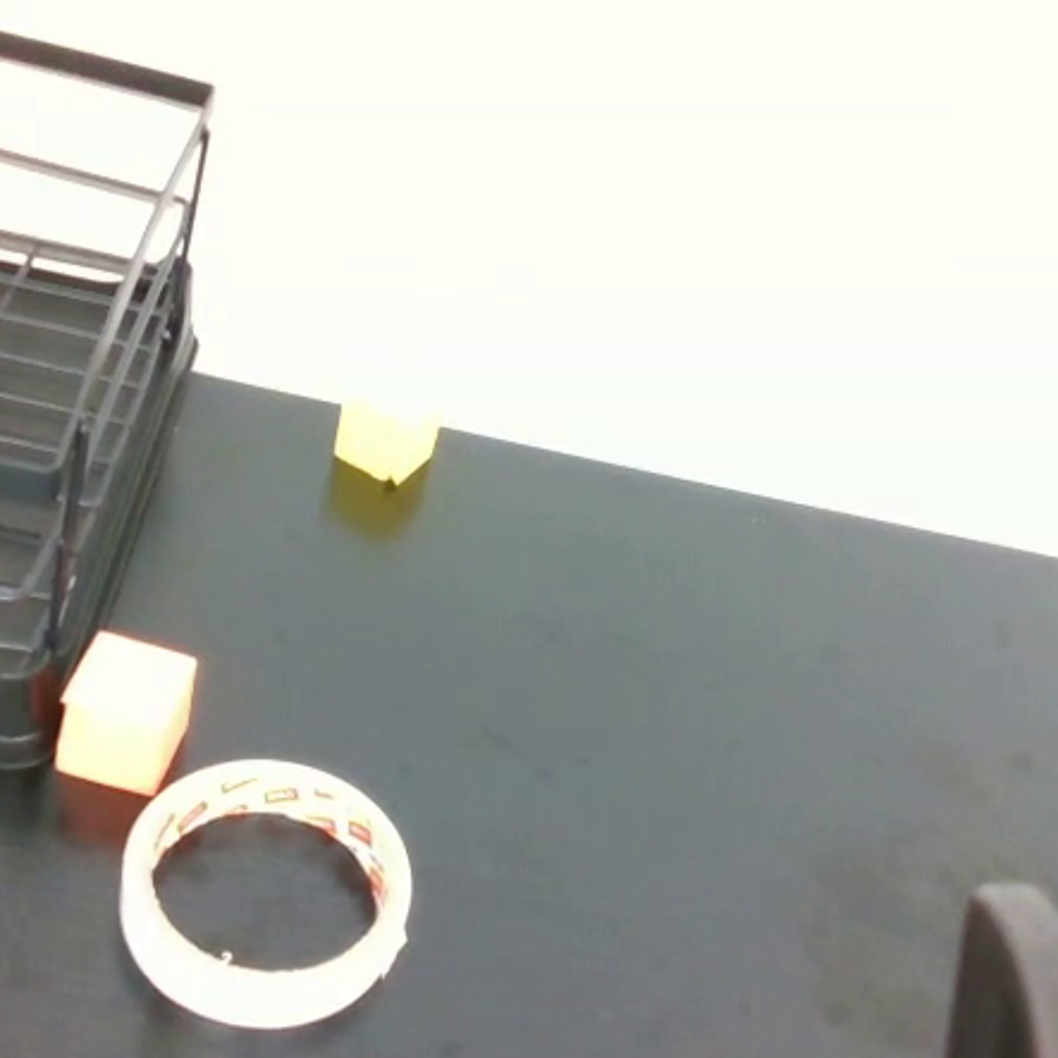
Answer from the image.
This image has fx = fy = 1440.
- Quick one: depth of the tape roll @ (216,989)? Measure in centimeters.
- Roughly 45.1 centimeters
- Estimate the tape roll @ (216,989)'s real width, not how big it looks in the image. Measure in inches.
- Roughly 3.7 inches
